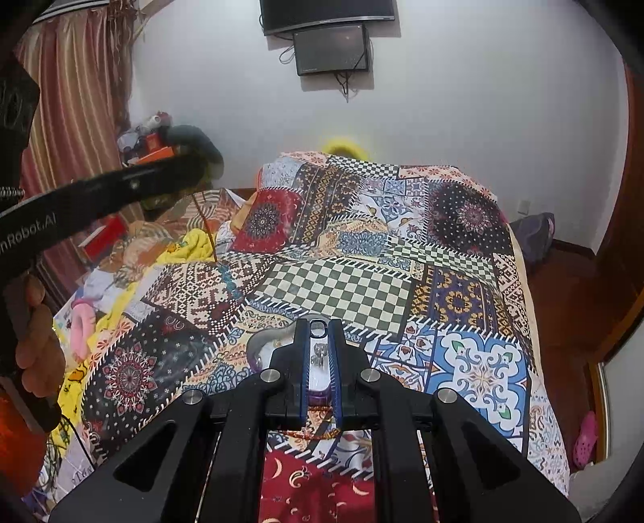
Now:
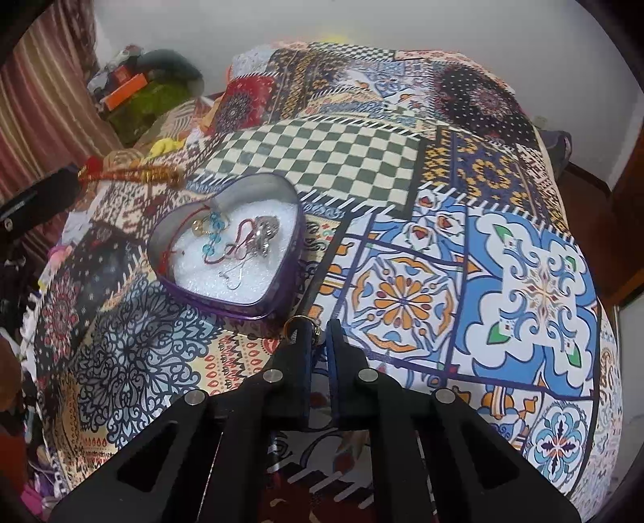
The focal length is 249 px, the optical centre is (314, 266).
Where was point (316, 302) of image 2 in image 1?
hidden
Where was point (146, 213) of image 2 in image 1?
[213, 315]
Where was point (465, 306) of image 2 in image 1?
[428, 389]
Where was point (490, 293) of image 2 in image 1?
[444, 382]
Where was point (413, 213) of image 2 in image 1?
[402, 338]
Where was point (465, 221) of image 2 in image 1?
[434, 340]
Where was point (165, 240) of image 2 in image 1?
[255, 349]
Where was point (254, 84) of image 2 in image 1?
[282, 198]
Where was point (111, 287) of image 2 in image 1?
[190, 367]
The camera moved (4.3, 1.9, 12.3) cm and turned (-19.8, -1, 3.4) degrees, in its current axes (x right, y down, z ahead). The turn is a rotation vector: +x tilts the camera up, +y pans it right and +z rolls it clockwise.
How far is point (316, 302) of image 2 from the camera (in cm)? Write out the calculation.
Same point in image 1: hidden, so can't triangulate
Estimated depth ≈ 13.6 cm
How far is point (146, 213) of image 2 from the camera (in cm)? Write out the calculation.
Same point in image 1: (213, 315)
Lens distortion: too large to triangulate
Estimated depth ≈ 22.1 cm
